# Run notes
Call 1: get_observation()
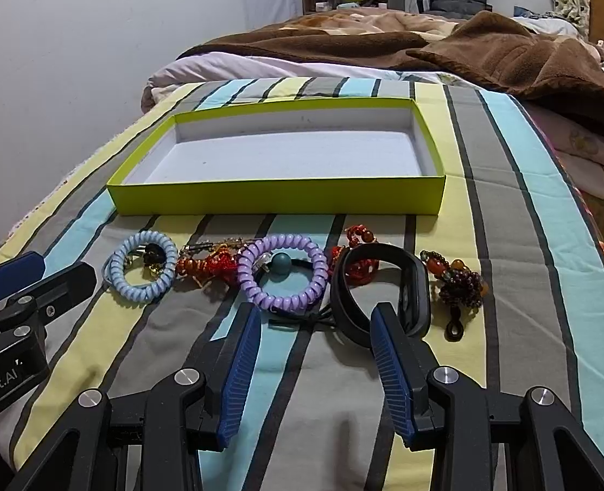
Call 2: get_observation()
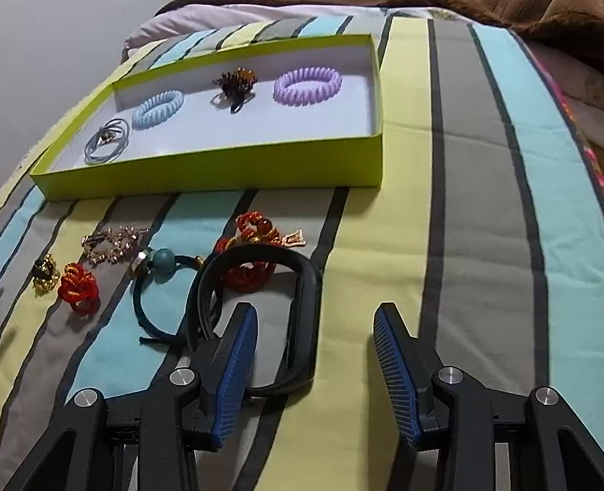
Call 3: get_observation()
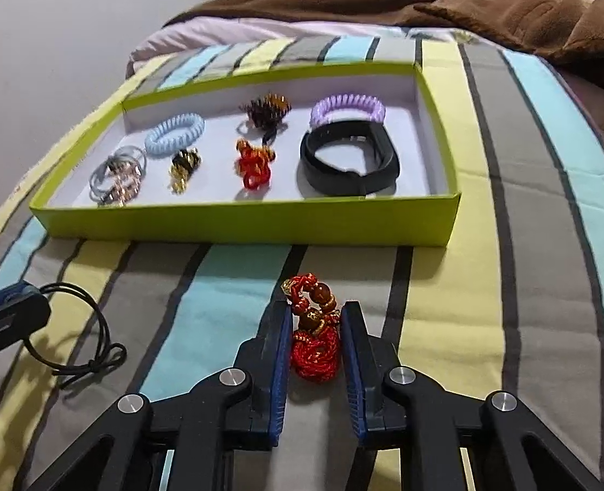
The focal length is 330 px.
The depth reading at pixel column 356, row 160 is 0.200 meters.
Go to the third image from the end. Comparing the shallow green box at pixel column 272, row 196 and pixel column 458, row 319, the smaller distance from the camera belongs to pixel column 458, row 319.
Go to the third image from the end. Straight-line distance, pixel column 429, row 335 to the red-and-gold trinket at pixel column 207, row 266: 0.137 meters.
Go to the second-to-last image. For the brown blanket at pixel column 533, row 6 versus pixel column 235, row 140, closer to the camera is pixel column 235, row 140.
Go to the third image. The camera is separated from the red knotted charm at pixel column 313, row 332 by 0.123 meters.
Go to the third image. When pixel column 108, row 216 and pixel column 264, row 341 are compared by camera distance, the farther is pixel column 108, row 216.
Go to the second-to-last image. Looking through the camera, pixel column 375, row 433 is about 0.105 meters away.
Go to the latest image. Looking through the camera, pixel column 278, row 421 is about 0.072 meters away.
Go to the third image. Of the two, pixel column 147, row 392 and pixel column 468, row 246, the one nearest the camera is pixel column 147, row 392.
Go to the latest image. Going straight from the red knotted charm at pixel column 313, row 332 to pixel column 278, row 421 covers 0.052 meters.
